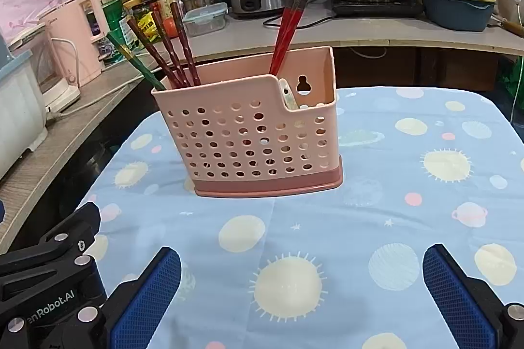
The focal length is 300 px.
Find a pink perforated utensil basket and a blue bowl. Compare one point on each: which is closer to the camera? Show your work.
Pink perforated utensil basket: at (237, 135), depth ≈ 29.9 cm
Blue bowl: at (454, 13), depth ≈ 65.9 cm
Depths: 29.9 < 65.9
Answer: pink perforated utensil basket
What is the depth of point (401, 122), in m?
0.427
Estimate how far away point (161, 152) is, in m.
0.453
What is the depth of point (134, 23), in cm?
26.9
